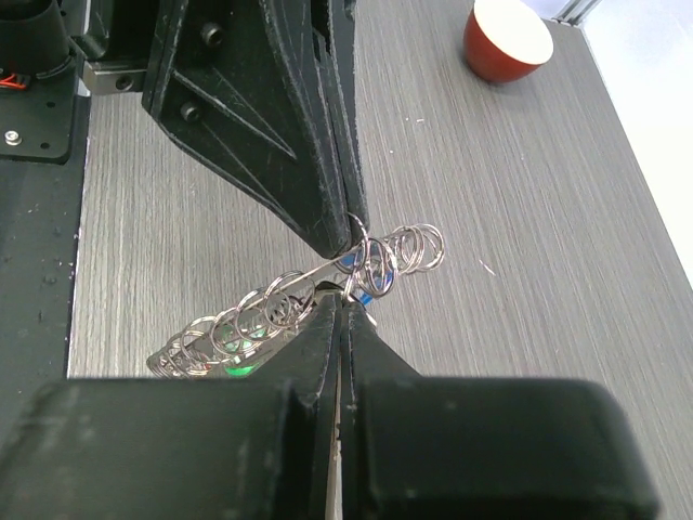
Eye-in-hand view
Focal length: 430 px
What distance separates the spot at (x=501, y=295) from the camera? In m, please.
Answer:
0.437
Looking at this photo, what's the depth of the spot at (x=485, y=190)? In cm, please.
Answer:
48.5
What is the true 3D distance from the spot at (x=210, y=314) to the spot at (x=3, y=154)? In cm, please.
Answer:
19.4
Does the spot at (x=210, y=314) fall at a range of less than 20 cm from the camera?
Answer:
No.
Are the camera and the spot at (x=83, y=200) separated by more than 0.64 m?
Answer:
No.
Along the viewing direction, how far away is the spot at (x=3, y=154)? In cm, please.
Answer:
31.3
